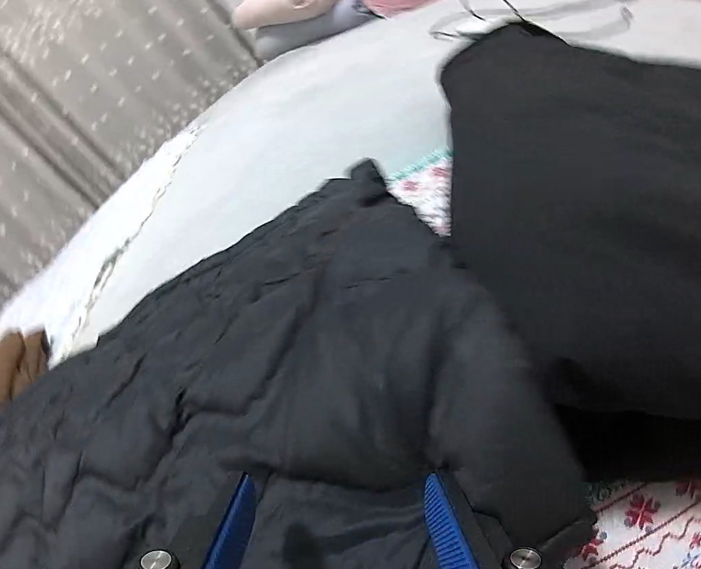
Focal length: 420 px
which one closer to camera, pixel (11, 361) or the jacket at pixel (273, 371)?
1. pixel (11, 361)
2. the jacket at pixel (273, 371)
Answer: 2
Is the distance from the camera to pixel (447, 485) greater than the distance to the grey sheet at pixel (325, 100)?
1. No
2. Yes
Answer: 1
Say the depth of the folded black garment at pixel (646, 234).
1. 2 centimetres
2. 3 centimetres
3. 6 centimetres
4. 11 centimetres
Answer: 4
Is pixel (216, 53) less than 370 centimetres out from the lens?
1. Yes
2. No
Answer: 1
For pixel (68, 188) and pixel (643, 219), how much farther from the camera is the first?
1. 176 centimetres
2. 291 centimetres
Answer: 1
